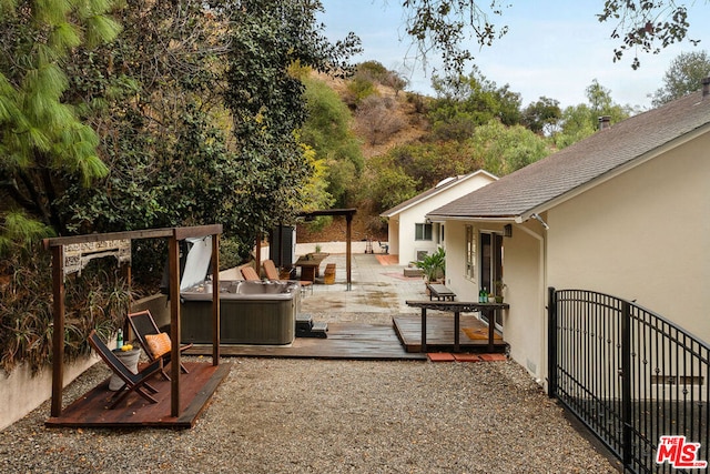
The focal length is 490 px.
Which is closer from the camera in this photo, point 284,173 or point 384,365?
point 384,365

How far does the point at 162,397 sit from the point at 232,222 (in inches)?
182

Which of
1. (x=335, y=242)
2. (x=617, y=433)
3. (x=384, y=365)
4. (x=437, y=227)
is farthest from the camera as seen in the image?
(x=335, y=242)

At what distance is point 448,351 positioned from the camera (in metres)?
8.47

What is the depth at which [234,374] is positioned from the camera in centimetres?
721

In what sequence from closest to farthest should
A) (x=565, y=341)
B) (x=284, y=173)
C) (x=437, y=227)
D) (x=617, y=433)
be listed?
1. (x=617, y=433)
2. (x=565, y=341)
3. (x=284, y=173)
4. (x=437, y=227)

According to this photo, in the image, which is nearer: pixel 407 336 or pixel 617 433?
pixel 617 433

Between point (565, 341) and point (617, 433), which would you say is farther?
point (565, 341)

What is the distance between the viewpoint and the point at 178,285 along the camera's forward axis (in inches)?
213

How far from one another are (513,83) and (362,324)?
52123 mm

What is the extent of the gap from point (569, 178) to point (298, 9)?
6775 mm

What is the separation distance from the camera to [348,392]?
653 cm

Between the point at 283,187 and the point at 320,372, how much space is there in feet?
14.3

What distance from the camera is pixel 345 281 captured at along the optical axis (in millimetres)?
19219

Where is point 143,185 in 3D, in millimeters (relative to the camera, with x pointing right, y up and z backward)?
(-3739, 903, -8609)

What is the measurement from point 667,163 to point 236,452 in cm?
653

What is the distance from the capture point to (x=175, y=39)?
9305mm

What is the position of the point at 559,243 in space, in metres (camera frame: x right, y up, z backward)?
(2.81, -0.09, -6.68)

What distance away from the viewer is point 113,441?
4.86 m

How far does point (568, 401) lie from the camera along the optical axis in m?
6.05

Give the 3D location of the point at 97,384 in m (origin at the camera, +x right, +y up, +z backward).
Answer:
(-3.53, -2.02, -6.65)

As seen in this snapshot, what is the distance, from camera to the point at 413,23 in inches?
163

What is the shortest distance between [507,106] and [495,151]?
1879 centimetres
